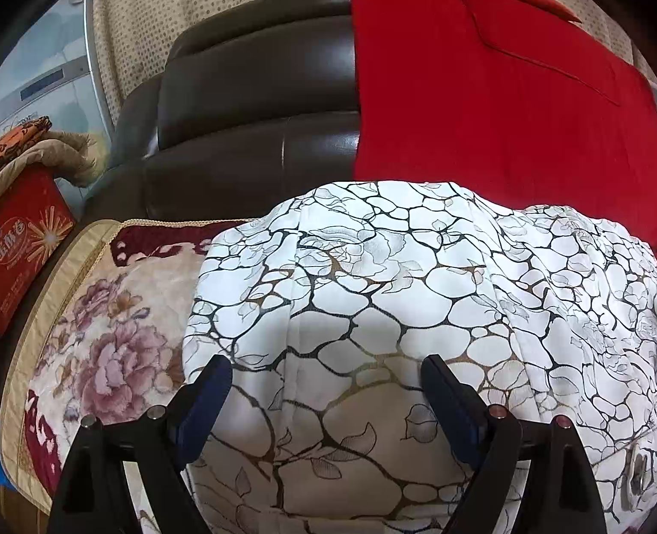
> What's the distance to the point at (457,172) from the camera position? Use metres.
about 0.296 m
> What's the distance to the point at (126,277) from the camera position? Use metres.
about 0.304 m
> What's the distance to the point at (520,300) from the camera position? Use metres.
about 0.138 m
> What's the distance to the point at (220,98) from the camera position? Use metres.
about 0.387 m
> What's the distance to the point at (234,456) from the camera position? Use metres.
about 0.089 m
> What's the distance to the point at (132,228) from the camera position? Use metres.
about 0.379 m
